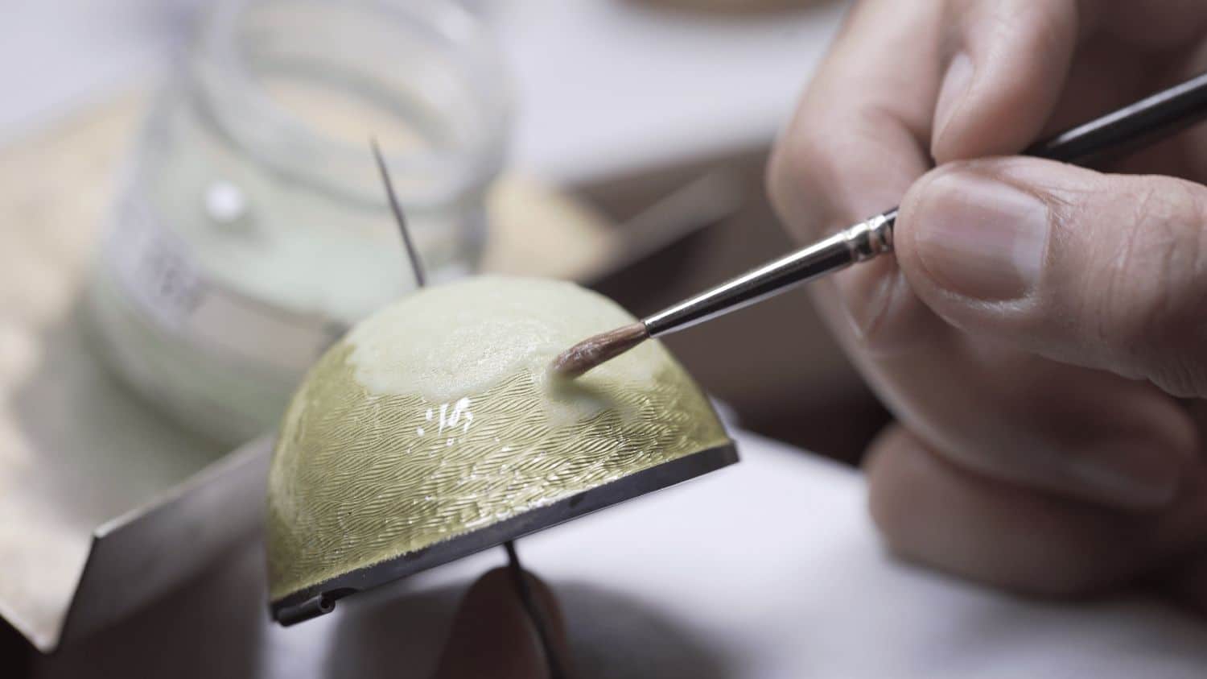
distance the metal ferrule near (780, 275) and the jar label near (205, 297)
Best guess: 86 mm.
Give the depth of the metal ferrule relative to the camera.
Maybe 173 mm.
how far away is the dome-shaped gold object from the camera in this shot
I'd estimate 164 mm.
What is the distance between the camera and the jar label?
Roughly 220 mm.
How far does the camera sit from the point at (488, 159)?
Somewhere near 238 mm.
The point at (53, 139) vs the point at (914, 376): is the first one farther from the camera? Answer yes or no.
Yes
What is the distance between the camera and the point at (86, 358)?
Depth: 246 mm.
